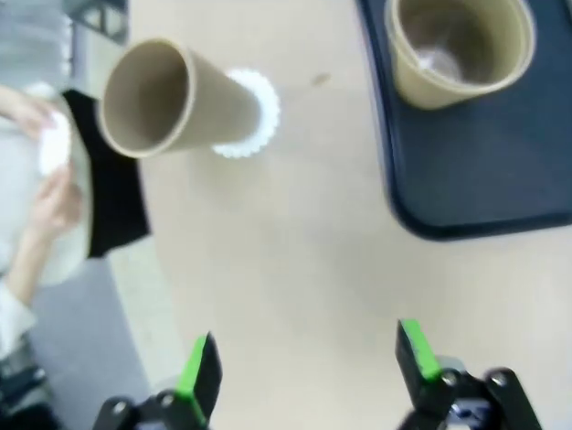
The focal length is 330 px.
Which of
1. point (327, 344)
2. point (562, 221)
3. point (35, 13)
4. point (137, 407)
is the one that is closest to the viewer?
point (137, 407)

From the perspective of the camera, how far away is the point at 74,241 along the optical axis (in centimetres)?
48.0

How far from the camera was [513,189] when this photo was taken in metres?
0.287

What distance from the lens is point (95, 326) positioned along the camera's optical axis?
168.7cm

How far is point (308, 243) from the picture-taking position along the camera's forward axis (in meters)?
0.357

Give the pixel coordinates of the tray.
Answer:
(471, 178)

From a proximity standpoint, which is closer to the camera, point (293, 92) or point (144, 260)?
point (293, 92)

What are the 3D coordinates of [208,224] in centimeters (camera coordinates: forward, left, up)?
(38.4, 9.1, -1.1)

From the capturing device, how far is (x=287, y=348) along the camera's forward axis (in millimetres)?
390

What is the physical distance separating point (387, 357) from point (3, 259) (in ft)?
1.793

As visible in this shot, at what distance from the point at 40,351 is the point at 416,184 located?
2870 millimetres

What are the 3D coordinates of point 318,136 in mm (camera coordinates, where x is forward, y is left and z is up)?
(334, -33, 80)

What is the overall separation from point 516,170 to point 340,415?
374 mm

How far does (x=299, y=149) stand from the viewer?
34.1 centimetres

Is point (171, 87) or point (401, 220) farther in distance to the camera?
point (401, 220)

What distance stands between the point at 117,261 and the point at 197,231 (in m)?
1.411

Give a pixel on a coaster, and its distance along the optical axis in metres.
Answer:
(262, 115), 0.344 metres

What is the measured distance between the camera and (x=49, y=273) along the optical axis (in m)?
0.475

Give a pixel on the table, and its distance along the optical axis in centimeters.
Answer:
(298,261), 36.4 centimeters

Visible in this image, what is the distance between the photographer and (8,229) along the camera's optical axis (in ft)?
1.163
